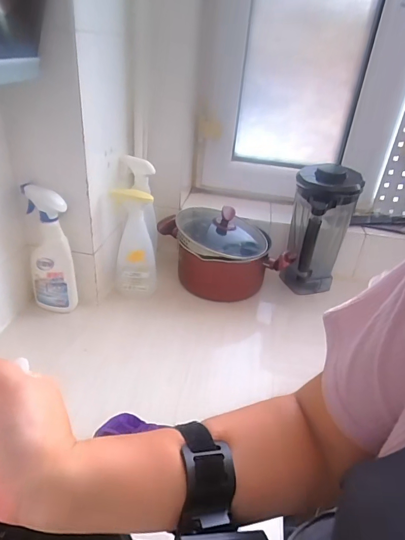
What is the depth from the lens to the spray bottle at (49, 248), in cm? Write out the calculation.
Edges: (43, 187), (58, 312)
True span across the view: about 26.6 cm
Span in pixels = sqrt((58 - 43)^2 + (312 - 187)^2) = 126 px
Focal length: about 380 px
Depth = focal length * true span / span in pixels = 380 * 26.6 / 126 = 80.2 cm
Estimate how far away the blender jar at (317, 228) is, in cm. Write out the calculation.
Edges: (331, 164), (311, 294)
True span across the view: about 31.9 cm
Span in pixels = sqrt((331 - 311)^2 + (294 - 164)^2) = 132 px
Depth = focal length * true span / span in pixels = 380 * 31.9 / 132 = 91.8 cm
